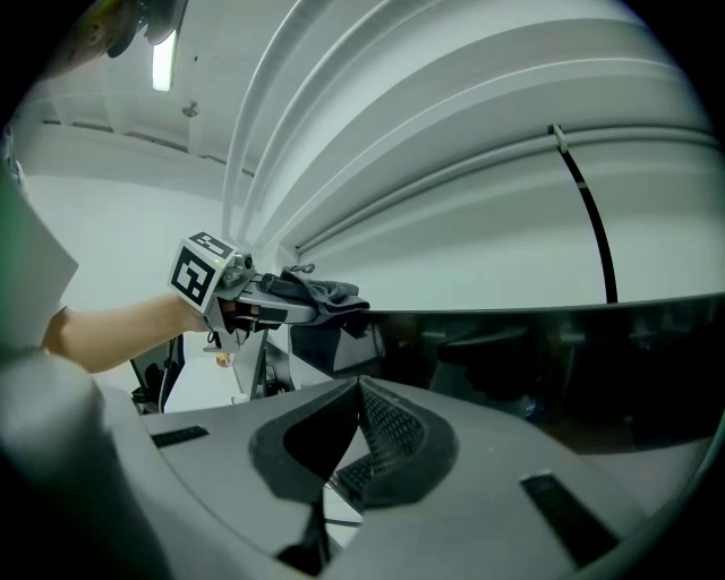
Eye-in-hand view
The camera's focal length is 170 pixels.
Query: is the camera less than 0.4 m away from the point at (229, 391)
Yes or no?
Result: no
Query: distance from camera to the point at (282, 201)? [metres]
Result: 1.094 m.
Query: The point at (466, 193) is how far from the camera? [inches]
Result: The point at (466, 193) sits about 19.3 in away.
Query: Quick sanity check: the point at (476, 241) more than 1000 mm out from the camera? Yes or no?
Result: no
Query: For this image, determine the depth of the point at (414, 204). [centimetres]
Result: It's 64.6 cm away.
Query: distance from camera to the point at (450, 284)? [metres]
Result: That's 0.517 m.
